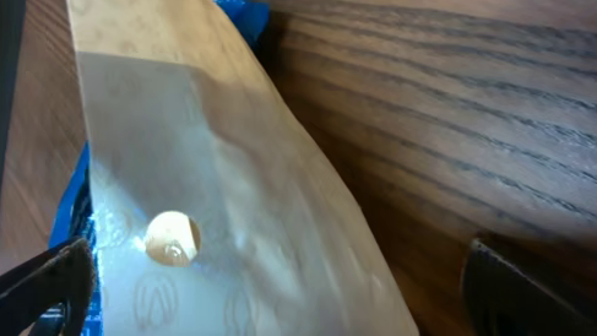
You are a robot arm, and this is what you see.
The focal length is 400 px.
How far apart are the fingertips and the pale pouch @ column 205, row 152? 3.6 cm
